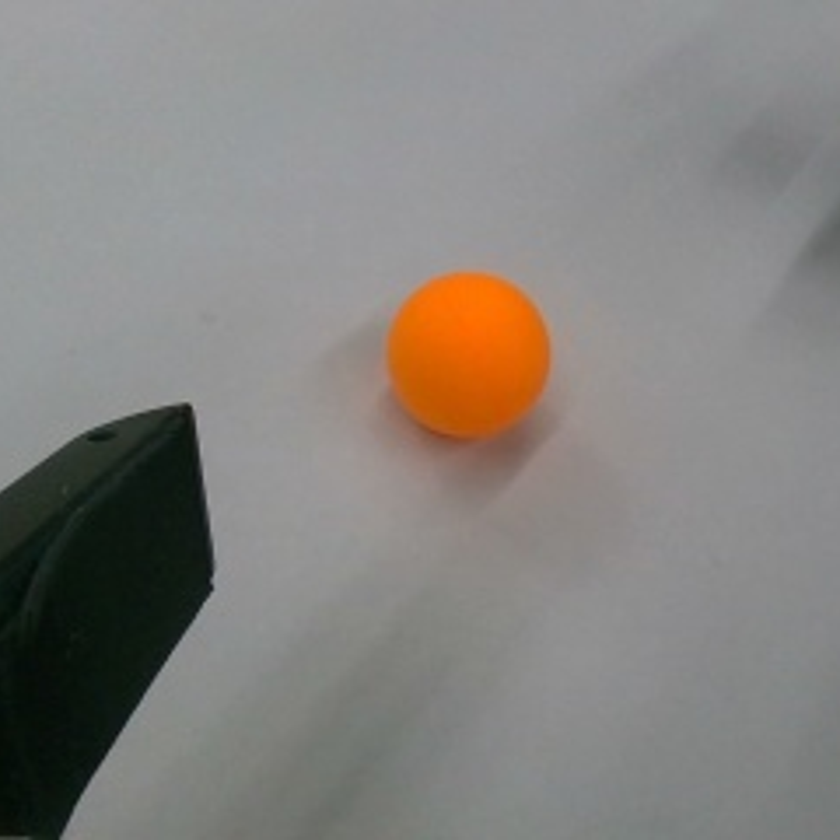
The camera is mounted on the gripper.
breadth of the small round orange plastic ball - 0.04 metres
camera-to-small round orange plastic ball distance - 0.17 metres
